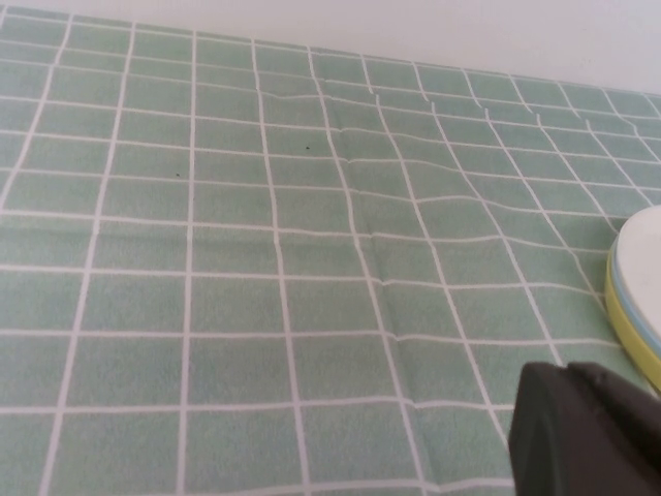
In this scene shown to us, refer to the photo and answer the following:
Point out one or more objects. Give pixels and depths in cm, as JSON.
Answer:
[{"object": "yellow plate", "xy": [630, 339], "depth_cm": 33.5}]

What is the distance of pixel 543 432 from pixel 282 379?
7.67 inches

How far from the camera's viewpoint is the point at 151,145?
0.40 metres

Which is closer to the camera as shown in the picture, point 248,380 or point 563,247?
point 248,380

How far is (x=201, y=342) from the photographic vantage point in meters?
0.29

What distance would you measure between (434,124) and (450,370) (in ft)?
0.79

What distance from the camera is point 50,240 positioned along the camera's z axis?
0.32m

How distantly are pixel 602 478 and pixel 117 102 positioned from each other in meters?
0.41

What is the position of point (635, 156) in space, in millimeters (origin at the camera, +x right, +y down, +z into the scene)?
(247, -78, 516)

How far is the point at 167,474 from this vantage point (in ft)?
0.79

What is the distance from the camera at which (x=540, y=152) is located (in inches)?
19.44

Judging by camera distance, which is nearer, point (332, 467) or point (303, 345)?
point (332, 467)

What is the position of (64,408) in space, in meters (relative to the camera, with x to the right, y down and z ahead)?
(-0.107, 0.063, 0.254)

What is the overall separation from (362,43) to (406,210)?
8.55 inches

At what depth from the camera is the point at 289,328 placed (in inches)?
11.94

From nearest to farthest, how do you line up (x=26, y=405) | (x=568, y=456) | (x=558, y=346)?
(x=568, y=456), (x=26, y=405), (x=558, y=346)

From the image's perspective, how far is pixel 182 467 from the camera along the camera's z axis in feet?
0.80

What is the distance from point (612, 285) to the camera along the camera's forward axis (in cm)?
35.7
